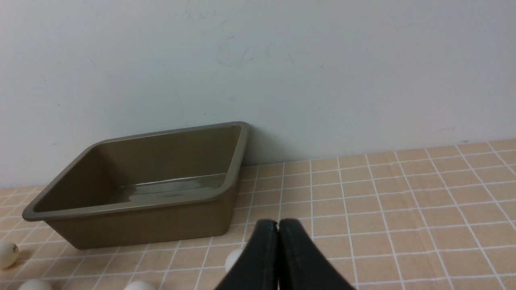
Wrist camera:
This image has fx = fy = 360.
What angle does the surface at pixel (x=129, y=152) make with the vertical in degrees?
5°
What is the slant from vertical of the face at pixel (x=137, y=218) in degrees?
16°
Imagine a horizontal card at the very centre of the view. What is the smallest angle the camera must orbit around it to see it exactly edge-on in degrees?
27°
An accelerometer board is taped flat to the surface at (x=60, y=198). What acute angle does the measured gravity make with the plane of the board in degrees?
10°
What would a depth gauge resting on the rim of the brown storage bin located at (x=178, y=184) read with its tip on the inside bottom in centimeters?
9 cm
